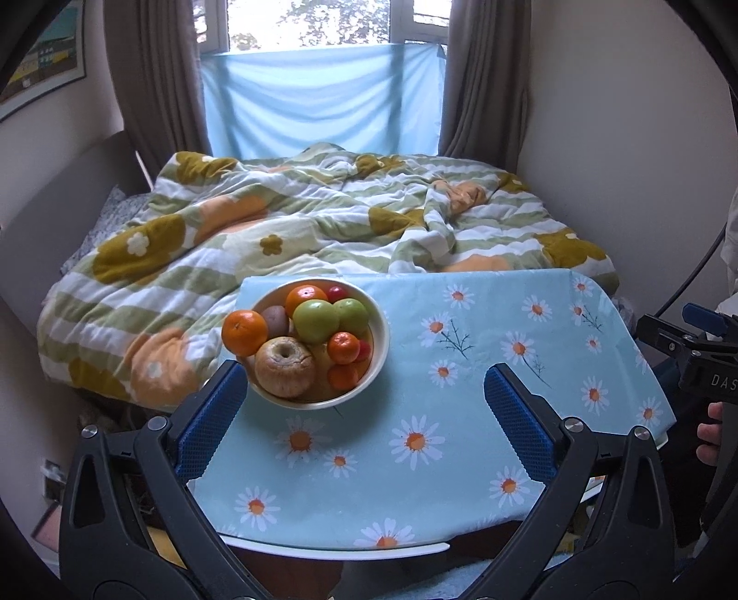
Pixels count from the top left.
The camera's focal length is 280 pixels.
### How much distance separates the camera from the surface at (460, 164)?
Around 127.6 centimetres.

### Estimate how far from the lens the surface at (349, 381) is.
Around 31.0 centimetres.

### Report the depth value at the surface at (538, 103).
Around 101.8 centimetres.

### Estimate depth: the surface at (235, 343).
Around 29.6 centimetres.

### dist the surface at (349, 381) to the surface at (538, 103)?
Around 151.4 centimetres.

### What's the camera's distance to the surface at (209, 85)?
Around 106.5 centimetres.

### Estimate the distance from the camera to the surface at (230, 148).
Around 136.3 centimetres.

